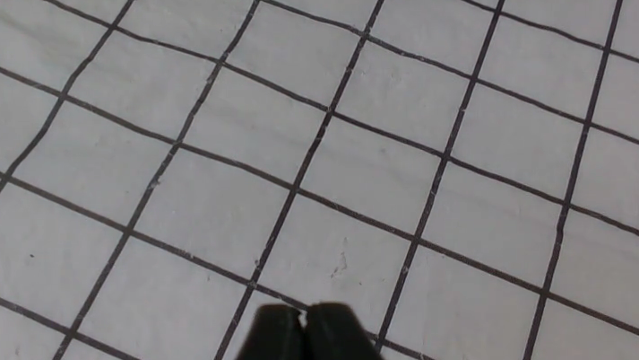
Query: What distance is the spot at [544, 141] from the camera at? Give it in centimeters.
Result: The depth is 32.8 centimeters.
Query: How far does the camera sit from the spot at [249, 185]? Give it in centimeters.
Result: 30.1 centimeters or so.
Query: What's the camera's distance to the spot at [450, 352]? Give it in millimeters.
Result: I'd say 283 millimeters.
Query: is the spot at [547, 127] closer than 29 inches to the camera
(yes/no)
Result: Yes
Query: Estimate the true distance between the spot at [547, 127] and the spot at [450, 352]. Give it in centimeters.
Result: My estimate is 10.5 centimeters.
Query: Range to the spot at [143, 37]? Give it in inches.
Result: I'd say 12.8 inches.
